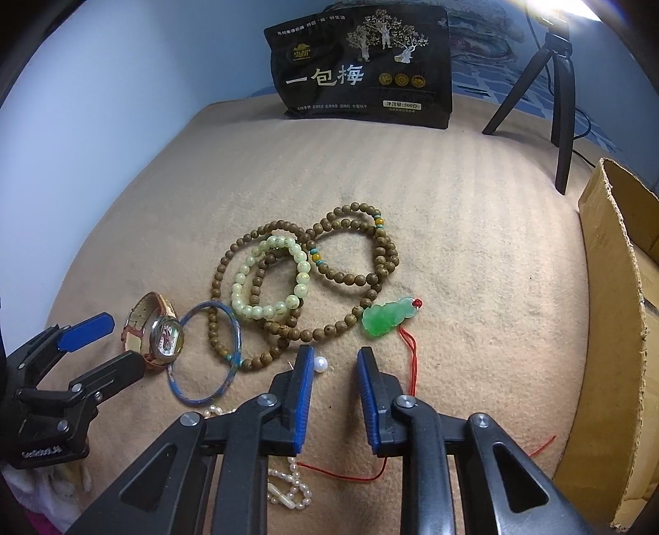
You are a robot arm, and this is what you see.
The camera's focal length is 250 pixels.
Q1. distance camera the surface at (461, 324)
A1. 13 centimeters

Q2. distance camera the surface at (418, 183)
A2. 19 centimeters

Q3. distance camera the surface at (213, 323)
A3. 16 centimeters

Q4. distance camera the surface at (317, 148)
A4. 25 centimeters

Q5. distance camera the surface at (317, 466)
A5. 10 centimeters

